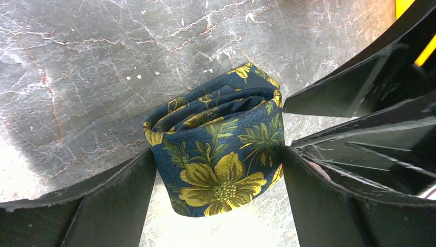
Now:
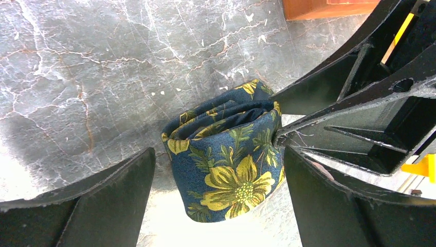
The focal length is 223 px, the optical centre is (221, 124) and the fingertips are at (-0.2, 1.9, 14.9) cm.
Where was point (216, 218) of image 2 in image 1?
[195, 213]
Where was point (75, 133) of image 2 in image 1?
[41, 121]
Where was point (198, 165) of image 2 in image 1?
[173, 160]
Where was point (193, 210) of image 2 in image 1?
[174, 202]
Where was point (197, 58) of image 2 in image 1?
[177, 38]
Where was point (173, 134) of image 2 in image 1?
[158, 122]
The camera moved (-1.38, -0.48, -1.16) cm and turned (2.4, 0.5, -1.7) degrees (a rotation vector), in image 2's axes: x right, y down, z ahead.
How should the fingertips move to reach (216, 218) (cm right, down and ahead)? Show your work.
In image 1: (195, 213)
Lens distortion: small
Corrected for the turn = (195, 213) rotated by (-2.4, -0.5, 1.7) degrees = (190, 223)
Shift in x = 190 − 216 = -26 px
Pixels from centre = 190 − 221 = -31 px
Depth = (focal length × move right − pixels from centre × move ahead) ÷ shift = (223 × (-1.38) − (-31) × (-1.16)) ÷ (-26) = (-307.74 − 35.96) ÷ (-26) = -343.7 ÷ (-26) = 13.2 cm
Right of the camera = (x − centre x) × depth ÷ focal length = (216 − 221) × 13.2 ÷ 223 = -0.3 cm
Down from the camera = (y − centre y) × depth ÷ focal length = (218 − 124) × 13.2 ÷ 223 = 5.6 cm
From the fingertips = (right, down, depth) − fingertips = (-0.3, 5.6, 13.2) − (-0.2, 1.9, 14.9) = (-0.1, 3.7, -1.7) cm
Between the fingers? maybe
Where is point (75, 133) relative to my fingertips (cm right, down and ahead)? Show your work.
In image 1: (41, 121)
Lens distortion: small
Corrected for the turn = (41, 121) rotated by (-2.4, -0.5, 1.7) degrees = (38, 125)
Shift in x = 38 − 75 = -37 px
Pixels from centre = 38 − 221 = -183 px
Depth = (focal length × move right − pixels from centre × move ahead) ÷ shift = (223 × (-1.38) − (-183) × (-1.16)) ÷ (-37) = (-307.74 − 212.28) ÷ (-37) = -520.02 ÷ (-37) = 14.1 cm
Right of the camera = (x − centre x) × depth ÷ focal length = (75 − 221) × 14.1 ÷ 223 = -9.2 cm
Down from the camera = (y − centre y) × depth ÷ focal length = (133 − 124) × 14.1 ÷ 223 = 0.6 cm
From the fingertips = (right, down, depth) − fingertips = (-9.2, 0.6, 14.1) − (-0.2, 1.9, 14.9) = (-9.0, -1.3, -0.8) cm
Between the fingers? no
